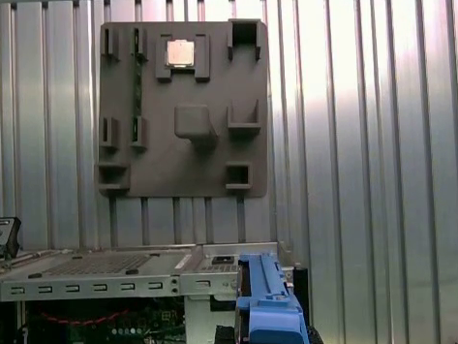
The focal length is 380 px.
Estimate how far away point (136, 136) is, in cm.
45.3
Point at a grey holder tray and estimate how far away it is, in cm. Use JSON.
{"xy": [182, 130], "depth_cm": 33.2}
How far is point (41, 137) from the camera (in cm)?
47.6
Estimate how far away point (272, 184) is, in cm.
47.6
